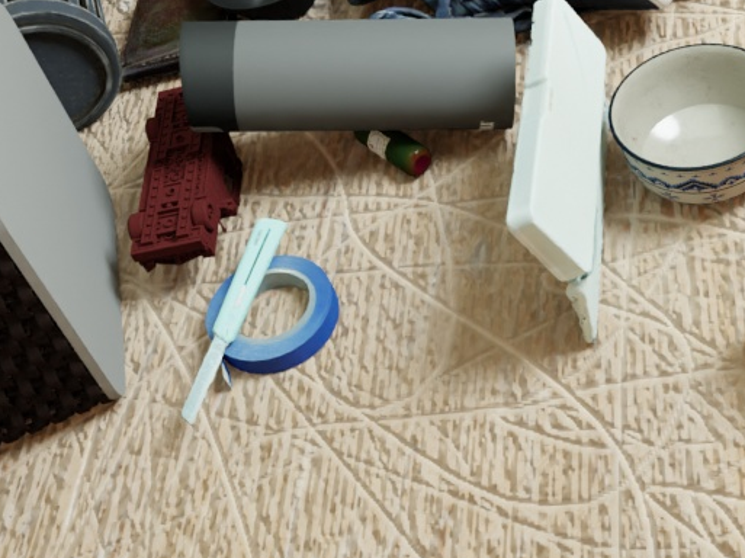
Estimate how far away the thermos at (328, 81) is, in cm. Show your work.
Edges: (180, 77), (517, 72)
Real span across the view ≈ 24.8 cm
Span in pixels = √((517 - 180)² + (77 - 72)²) = 337 px
Focal length ≈ 1330 px
Depth = focal length × real span / span in pixels = 1330 × 24.8 / 337 = 97.9 cm
